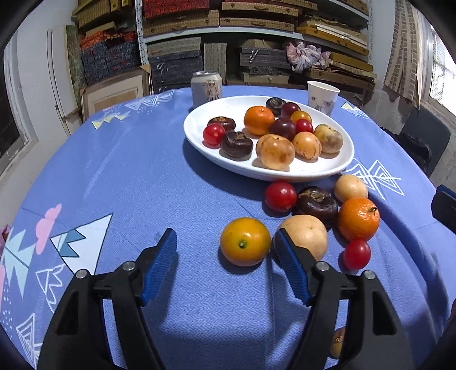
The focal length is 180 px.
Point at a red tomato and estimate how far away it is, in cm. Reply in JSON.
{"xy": [281, 197], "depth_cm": 15.0}
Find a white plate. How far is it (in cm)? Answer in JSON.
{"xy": [233, 107], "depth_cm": 31.2}
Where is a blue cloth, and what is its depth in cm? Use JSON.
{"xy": [130, 179], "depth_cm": 20.6}
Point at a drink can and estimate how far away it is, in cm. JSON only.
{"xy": [206, 82], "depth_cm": 29.0}
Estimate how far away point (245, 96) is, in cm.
32.0
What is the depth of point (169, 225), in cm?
15.6
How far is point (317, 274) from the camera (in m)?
0.066
